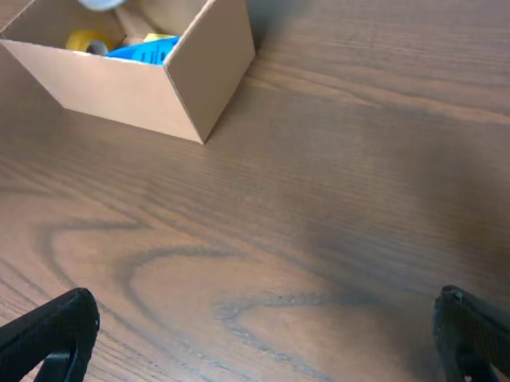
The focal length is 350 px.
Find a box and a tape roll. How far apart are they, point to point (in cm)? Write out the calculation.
Box: pixel (167, 99), depth ≈ 29.3 cm
Tape roll: pixel (89, 41), depth ≈ 38.2 cm
Difference in the image plane ≈ 14.2 cm
Depth difference = 38.2 − 29.3 = 8.9 cm
Total distance = √(difference in the image plane² + depth difference²) = √(14.2² + 8.9²) = 16.8 cm
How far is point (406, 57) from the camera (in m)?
0.36
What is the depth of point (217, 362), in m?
0.24
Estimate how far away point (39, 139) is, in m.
0.38
